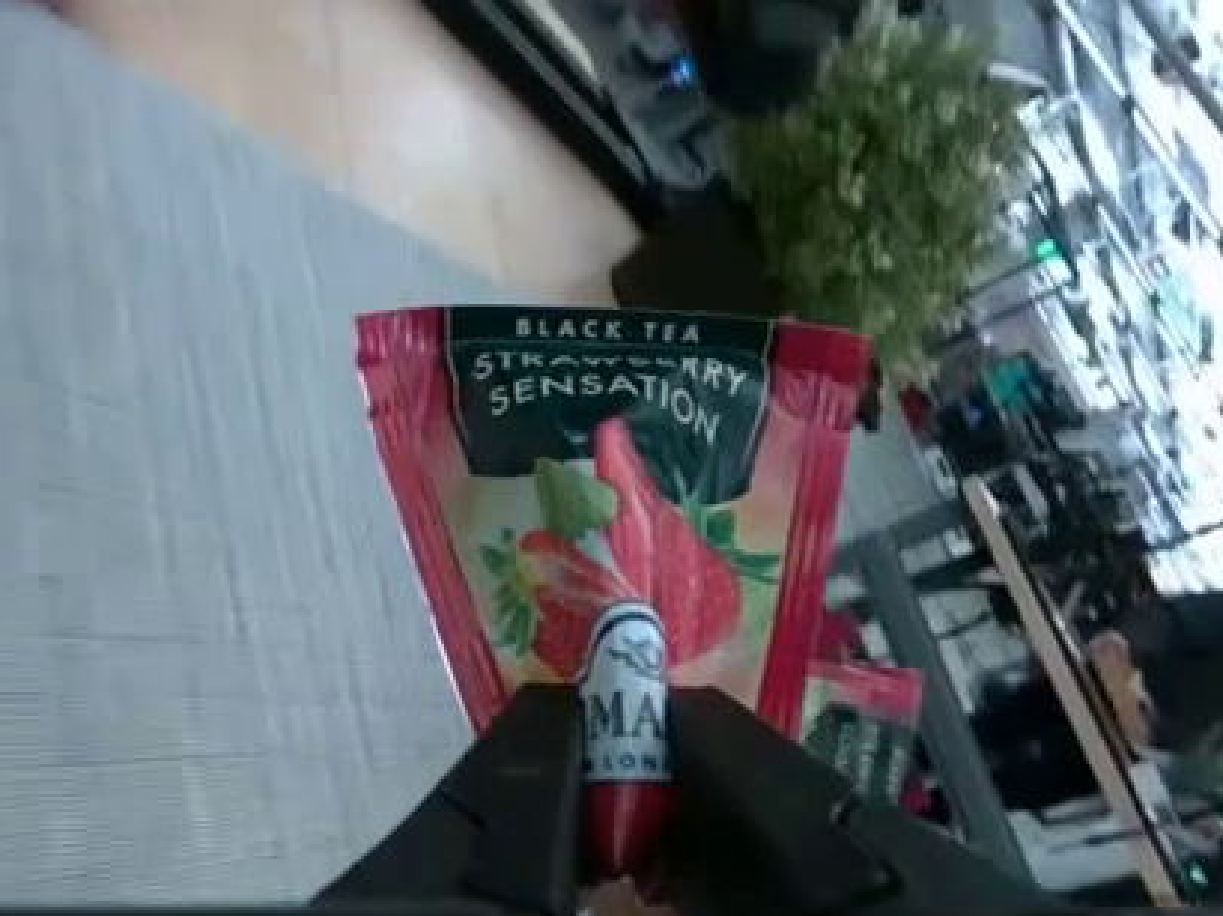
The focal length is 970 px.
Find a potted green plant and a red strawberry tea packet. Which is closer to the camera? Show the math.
Potted green plant: pixel (845, 237), depth ~ 44.3 cm
Red strawberry tea packet: pixel (612, 446), depth ~ 11.2 cm
Depths: 11.2 < 44.3
Closer: red strawberry tea packet
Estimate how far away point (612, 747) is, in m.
0.093
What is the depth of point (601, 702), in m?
0.097
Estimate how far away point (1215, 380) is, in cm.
359.6
